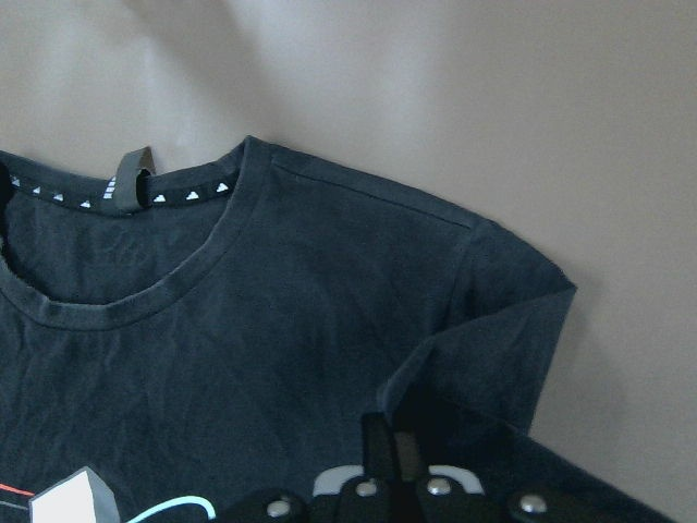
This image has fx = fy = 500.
So how much further back is the spot at (15,88) than the spot at (354,38), then (cm)? A rough figure will do. Format: JSON
Answer: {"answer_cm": 5}
Camera distance of the spot at (426,94) (cm)? A rough figure will do. Format: JSON
Answer: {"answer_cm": 32}
How far off is the spot at (414,220) from whoever took this picture (cm)? A rough figure will do. Format: JSON
Answer: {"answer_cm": 28}
